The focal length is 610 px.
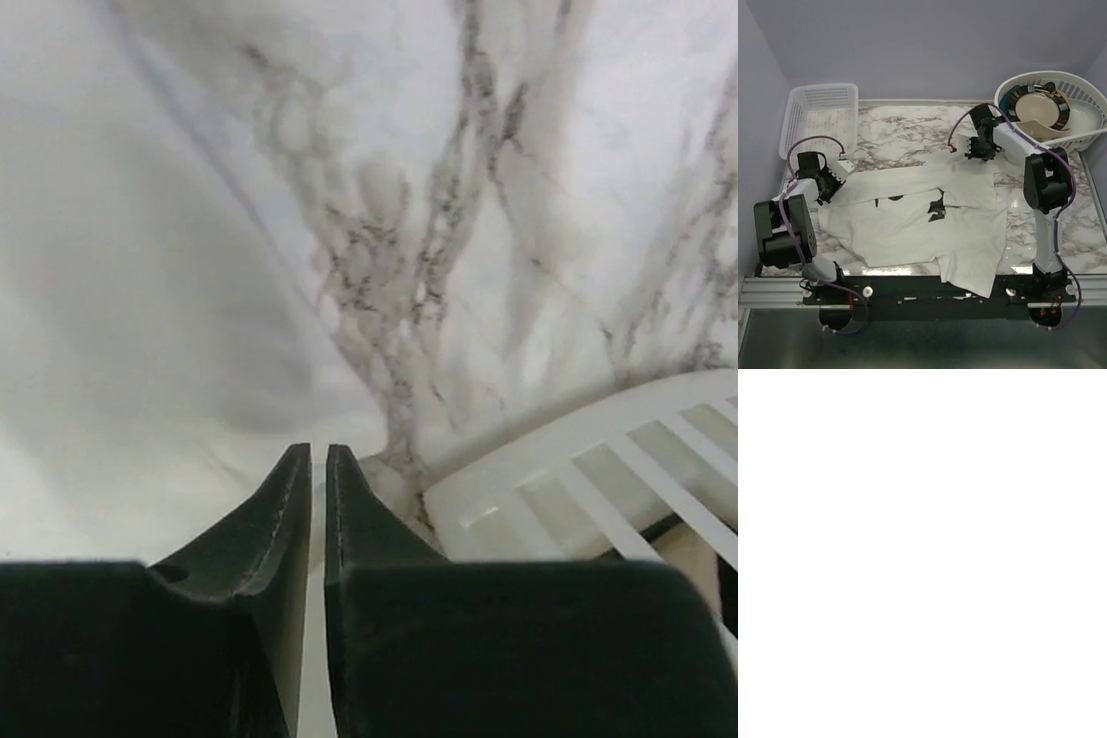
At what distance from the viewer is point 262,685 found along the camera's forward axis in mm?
61

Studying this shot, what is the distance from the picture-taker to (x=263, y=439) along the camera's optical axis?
0.188 metres

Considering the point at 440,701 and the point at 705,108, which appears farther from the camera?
the point at 705,108

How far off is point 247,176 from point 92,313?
51mm

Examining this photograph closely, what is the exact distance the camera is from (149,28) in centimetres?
11.6

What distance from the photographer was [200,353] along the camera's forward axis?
6.42 inches

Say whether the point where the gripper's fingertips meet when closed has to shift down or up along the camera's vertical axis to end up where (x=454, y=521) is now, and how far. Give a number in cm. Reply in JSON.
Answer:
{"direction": "down", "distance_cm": 3.1}

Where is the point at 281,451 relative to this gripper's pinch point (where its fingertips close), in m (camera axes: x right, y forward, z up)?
(-0.016, 0.044, -0.006)

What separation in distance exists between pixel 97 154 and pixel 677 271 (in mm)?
191

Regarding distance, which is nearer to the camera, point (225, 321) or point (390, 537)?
point (390, 537)

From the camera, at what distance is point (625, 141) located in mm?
175

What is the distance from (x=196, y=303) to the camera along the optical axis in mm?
154

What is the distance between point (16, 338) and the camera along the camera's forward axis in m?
0.141

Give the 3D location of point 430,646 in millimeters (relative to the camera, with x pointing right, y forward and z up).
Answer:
(3, 31, -14)

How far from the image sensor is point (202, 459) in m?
0.184

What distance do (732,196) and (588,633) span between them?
216mm

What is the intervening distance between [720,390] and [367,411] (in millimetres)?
130

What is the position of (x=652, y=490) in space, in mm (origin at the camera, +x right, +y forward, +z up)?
(89, 192, -38)

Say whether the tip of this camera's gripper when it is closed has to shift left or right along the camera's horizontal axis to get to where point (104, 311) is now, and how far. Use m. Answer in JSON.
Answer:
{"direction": "left", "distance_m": 0.053}

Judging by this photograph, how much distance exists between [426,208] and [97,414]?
0.106 meters

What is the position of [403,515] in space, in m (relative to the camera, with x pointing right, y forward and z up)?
(0.014, 0.248, -0.060)

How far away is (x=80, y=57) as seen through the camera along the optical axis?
0.373ft

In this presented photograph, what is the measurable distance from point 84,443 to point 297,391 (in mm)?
62

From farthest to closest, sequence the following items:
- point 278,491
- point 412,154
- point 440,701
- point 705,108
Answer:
1. point 705,108
2. point 412,154
3. point 278,491
4. point 440,701

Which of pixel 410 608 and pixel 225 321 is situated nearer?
pixel 410 608

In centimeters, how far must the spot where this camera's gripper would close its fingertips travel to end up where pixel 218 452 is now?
5.0

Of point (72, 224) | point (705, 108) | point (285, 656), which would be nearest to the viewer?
point (285, 656)
